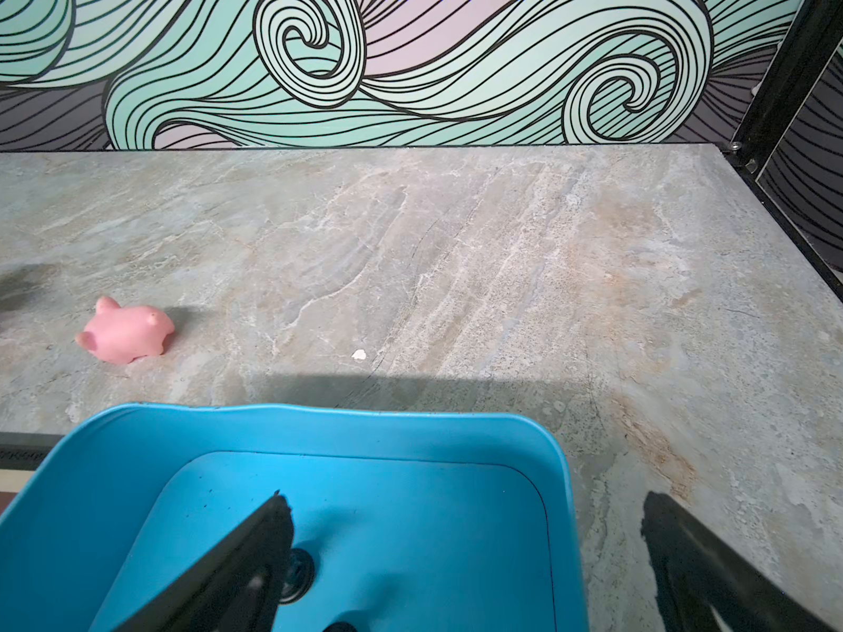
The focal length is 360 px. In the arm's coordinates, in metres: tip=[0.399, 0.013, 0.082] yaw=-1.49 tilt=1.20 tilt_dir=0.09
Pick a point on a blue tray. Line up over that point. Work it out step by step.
Blue tray: pixel (431, 503)
Spot straight below the gripper: (463, 564)
Gap right in the image ≈ -0.015 m
Gap up in the image ≈ 0.022 m
Image right, in the arm's axes = (cos(yaw), sin(yaw)) = (cos(-1.49), sin(-1.49)) = (0.081, -0.997)
Image up, in the arm's axes = (-sin(yaw), cos(yaw)) = (0.997, 0.081)
Move = gap right · image right + gap up · image up = -0.015 · (0.081, -0.997) + 0.022 · (0.997, 0.081) = (0.021, 0.017) m
New position = tip + move = (0.399, 0.013) + (0.021, 0.017) = (0.420, 0.030) m
Distance to move = √(0.021² + 0.017²) = 0.027 m
Lined up already (within 0.02 m)? 0.027 ≥ 0.02, so no
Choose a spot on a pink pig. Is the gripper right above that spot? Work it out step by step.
Pink pig: pixel (126, 334)
Spot straight below the gripper: (463, 564)
Gap right in the image ≈ -0.197 m
Gap up in the image ≈ 0.104 m
Image right, in the arm's axes = (cos(yaw), sin(yaw)) = (cos(-1.49), sin(-1.49)) = (0.081, -0.997)
Image up, in the arm's axes = (-sin(yaw), cos(yaw)) = (0.997, 0.081)
Move = gap right · image right + gap up · image up = -0.197 · (0.081, -0.997) + 0.104 · (0.997, 0.081) = (0.088, 0.205) m
New position = tip + move = (0.399, 0.013) + (0.088, 0.205) = (0.487, 0.218) m
Distance to move = √(0.088² + 0.205²) = 0.223 m
Lined up (within 0.02 m)? 0.223 ≥ 0.02, so no
